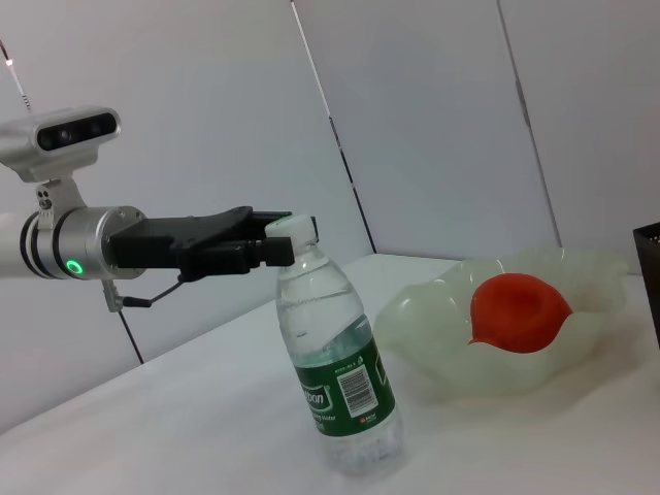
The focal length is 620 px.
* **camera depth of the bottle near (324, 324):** 41.4 cm
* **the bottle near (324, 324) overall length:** 18.0 cm
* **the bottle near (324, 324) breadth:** 5.8 cm
